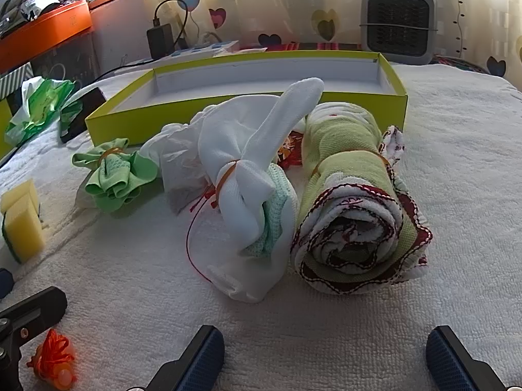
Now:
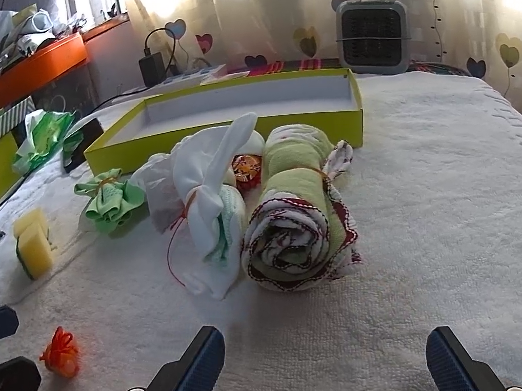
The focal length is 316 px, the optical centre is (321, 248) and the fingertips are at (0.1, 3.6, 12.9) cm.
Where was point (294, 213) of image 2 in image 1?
[372, 204]
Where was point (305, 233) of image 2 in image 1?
[378, 228]
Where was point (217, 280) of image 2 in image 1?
[255, 277]
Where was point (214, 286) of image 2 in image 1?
[250, 284]
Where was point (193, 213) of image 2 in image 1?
[229, 193]
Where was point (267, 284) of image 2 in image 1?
[319, 285]
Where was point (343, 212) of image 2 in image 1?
[411, 207]
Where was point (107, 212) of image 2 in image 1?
[112, 187]
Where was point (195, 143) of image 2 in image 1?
[226, 111]
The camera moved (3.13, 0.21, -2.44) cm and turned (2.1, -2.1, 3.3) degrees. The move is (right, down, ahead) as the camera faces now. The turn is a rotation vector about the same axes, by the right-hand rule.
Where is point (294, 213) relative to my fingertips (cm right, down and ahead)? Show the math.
In image 1: (372, 204)
Lens distortion: small
Corrected for the turn = (372, 204) rotated by (-2.1, 2.1, -3.3) degrees = (381, 212)
Parallax in x = 381 - 294 = 87 px
Pixels from centre = 381 - 321 = 60 px
Depth = (focal length × move right - pixels from centre × move ahead) / parallax = (316 × 3.13 - 60 × (-2.44)) / 87 = (989.08 - (-146.4)) / 87 = 1135.48 / 87 = 13.1 cm
Right of the camera = (x - centre x) × depth / focal length = (294 - 321) × 13.1 / 316 = -1.1 cm
Down from the camera = (y - centre y) × depth / focal length = (213 - 248) × 13.1 / 316 = -1.5 cm
Offset = (right, down, depth) - fingertips = (-1.1, -1.5, 13.1) - (0.1, 3.6, 12.9) = (-1.2, -5.1, 0.2) cm
Between the fingers? no
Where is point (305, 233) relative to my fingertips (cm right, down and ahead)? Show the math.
In image 1: (378, 228)
Lens distortion: small
Corrected for the turn = (378, 228) rotated by (-2.1, 2.1, -3.3) degrees = (389, 236)
Parallax in x = 389 - 305 = 84 px
Pixels from centre = 389 - 321 = 68 px
Depth = (focal length × move right - pixels from centre × move ahead) / parallax = (316 × 3.13 - 68 × (-2.44)) / 84 = (989.08 - (-165.92)) / 84 = 1155 / 84 = 13.8 cm
Right of the camera = (x - centre x) × depth / focal length = (305 - 321) × 13.8 / 316 = -0.7 cm
Down from the camera = (y - centre y) × depth / focal length = (233 - 248) × 13.8 / 316 = -0.7 cm
Offset = (right, down, depth) - fingertips = (-0.7, -0.7, 13.8) - (0.1, 3.6, 12.9) = (-0.8, -4.3, 0.9) cm
Between the fingers? no
